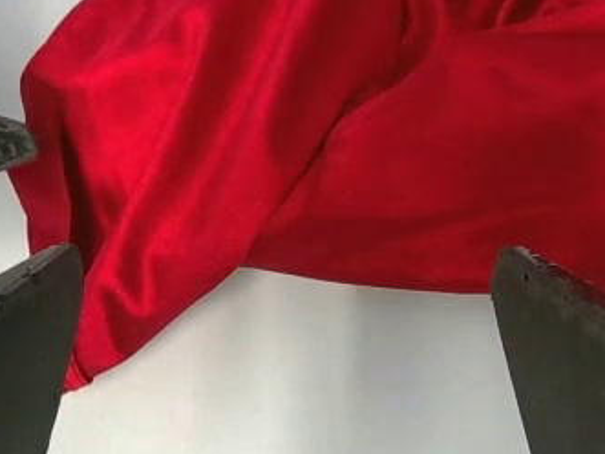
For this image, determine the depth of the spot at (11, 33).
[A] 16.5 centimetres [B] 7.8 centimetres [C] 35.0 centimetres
C
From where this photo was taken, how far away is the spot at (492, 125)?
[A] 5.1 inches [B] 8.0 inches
B
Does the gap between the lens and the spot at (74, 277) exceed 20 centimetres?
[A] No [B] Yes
A
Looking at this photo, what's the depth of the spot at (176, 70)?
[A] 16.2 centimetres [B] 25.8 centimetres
B
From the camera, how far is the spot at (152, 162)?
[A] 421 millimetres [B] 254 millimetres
B
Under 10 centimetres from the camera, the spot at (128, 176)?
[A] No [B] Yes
A
